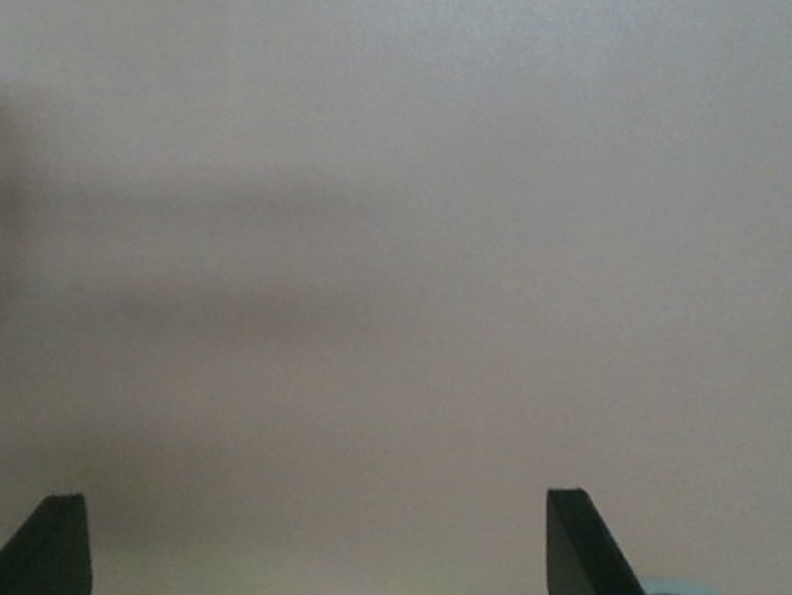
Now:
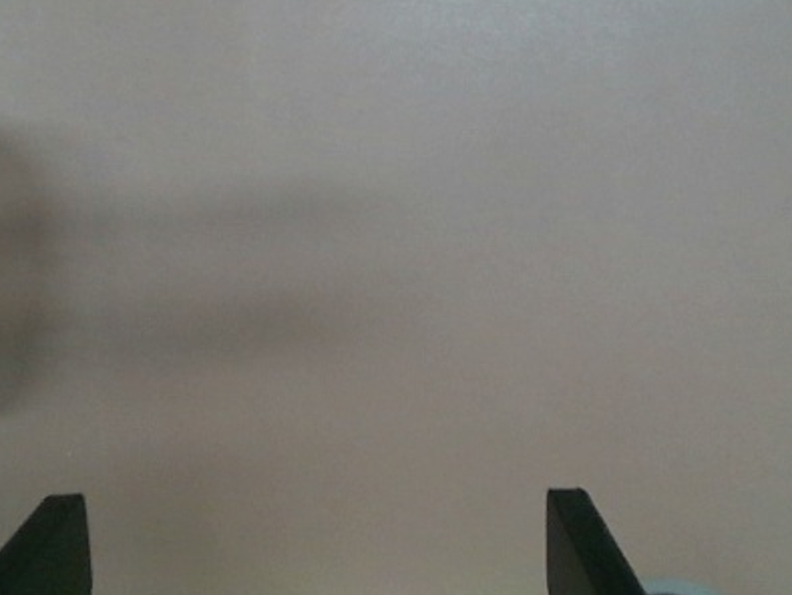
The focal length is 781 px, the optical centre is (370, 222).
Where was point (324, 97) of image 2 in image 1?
[301, 81]
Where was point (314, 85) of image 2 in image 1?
[292, 69]
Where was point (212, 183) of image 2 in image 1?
[182, 158]
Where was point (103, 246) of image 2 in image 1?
[69, 211]
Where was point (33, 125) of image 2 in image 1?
[8, 85]
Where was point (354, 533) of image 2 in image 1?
[297, 517]
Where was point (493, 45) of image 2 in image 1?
[472, 44]
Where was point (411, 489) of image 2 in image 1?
[356, 477]
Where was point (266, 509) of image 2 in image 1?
[211, 486]
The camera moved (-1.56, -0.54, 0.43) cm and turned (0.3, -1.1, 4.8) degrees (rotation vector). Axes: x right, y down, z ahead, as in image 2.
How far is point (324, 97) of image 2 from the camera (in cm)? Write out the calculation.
In image 1: (301, 81)
Lens distortion: small
Corrected for the turn = (301, 81) rotated by (-0.3, 1.1, -4.8) degrees = (305, 91)
Shift in x = 305 - 324 = -19 px
Pixels from centre = 305 - 370 = -65 px
Depth = (focal length × move right - pixels from centre × move ahead) / shift = (781 × (-1.56) - (-65) × 0.43) / (-19) = (-1218.36 - (-27.95)) / (-19) = -1190.41 / (-19) = 62.7 cm
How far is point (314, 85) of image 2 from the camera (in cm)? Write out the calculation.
In image 1: (292, 69)
Lens distortion: small
Corrected for the turn = (292, 69) rotated by (-0.3, 1.1, -4.8) degrees = (295, 80)
Shift in x = 295 - 314 = -19 px
Pixels from centre = 295 - 370 = -75 px
Depth = (focal length × move right - pixels from centre × move ahead) / shift = (781 × (-1.56) - (-75) × 0.43) / (-19) = (-1218.36 - (-32.25)) / (-19) = -1186.11 / (-19) = 62.4 cm
